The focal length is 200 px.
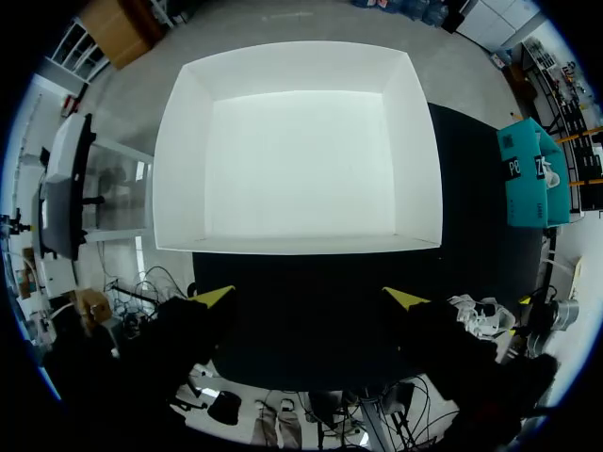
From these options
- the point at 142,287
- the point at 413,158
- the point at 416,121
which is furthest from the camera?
the point at 142,287

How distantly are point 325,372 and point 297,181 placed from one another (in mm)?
422

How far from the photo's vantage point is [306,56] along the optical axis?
0.824ft

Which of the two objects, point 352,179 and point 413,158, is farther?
point 352,179

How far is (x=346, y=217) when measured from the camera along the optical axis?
349 millimetres

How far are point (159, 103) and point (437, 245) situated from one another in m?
2.08

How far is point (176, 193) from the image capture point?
259 mm

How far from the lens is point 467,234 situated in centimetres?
34.7

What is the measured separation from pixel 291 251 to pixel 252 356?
31.9 cm

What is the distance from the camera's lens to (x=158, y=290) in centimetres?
114.8

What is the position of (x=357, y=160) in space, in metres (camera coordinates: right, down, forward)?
(0.096, -0.113, 0.346)

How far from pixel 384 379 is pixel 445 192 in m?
0.47

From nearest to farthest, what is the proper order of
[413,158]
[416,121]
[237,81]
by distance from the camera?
[416,121], [413,158], [237,81]

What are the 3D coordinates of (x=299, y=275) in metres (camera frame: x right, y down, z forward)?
(-0.012, 0.097, 0.353)

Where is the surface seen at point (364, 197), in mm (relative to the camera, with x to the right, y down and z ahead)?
(106, -45, 348)

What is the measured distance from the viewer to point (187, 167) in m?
0.29

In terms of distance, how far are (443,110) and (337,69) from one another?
0.29 meters

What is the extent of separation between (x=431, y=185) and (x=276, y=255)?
0.913 feet

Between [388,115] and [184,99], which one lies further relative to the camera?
[388,115]

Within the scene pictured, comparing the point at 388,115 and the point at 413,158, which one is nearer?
the point at 413,158

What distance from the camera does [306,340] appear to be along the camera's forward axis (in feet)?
1.17

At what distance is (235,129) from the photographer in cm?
34.7

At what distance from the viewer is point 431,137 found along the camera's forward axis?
20.7 cm
